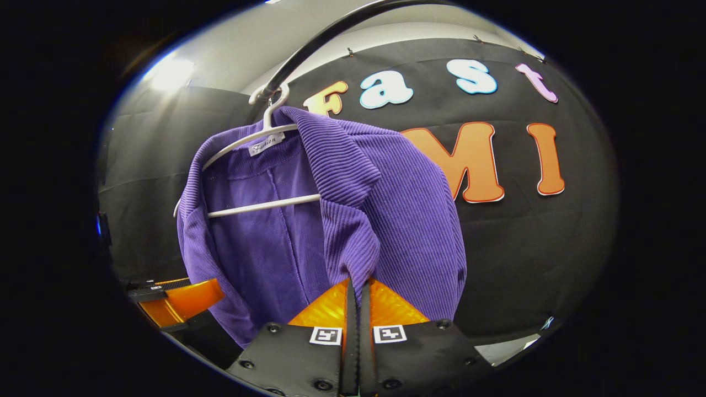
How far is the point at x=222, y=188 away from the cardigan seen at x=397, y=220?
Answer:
24.0 centimetres
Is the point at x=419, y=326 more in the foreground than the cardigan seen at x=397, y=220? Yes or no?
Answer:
Yes
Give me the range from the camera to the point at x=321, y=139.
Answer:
16.0 centimetres
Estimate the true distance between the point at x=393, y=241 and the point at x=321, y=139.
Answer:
14.4 centimetres
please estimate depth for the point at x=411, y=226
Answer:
18.8 centimetres
